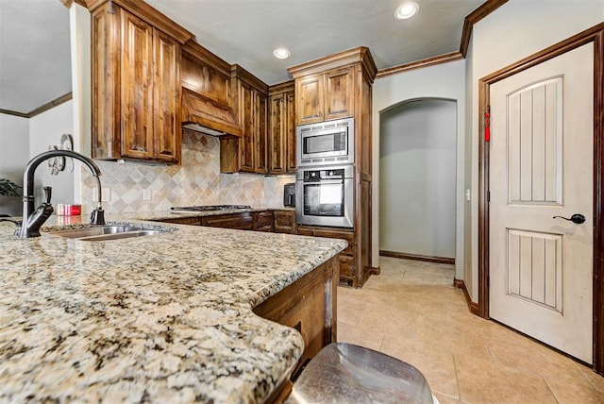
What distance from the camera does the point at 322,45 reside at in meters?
2.84

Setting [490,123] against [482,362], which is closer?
[482,362]

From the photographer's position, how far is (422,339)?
191 cm

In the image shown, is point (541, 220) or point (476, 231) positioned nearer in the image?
point (541, 220)

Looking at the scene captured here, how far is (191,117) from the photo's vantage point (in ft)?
8.90

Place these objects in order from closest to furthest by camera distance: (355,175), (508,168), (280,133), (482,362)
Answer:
(482,362)
(508,168)
(355,175)
(280,133)

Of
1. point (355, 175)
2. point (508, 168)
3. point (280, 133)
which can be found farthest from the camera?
point (280, 133)

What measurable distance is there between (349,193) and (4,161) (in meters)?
6.69

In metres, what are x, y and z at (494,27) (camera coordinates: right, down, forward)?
(1.63, -1.48, 2.20)

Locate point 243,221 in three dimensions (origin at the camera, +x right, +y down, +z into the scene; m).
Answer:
(-0.68, 0.23, 3.04)

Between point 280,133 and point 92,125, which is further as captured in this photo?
point 280,133

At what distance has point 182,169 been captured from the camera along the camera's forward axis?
3.07 m

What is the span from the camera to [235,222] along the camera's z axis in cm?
291

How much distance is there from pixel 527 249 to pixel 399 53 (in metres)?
2.37

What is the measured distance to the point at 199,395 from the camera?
0.24 m

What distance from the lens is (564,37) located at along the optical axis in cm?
173

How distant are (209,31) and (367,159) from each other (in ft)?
7.22

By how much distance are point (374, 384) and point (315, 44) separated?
3057 millimetres

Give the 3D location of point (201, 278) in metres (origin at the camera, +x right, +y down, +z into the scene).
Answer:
(-0.22, 0.17, 0.56)

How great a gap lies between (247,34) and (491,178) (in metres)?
2.67

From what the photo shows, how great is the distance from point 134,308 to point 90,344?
101 millimetres

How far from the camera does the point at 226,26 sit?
2.51 meters

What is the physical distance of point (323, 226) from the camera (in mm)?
3145
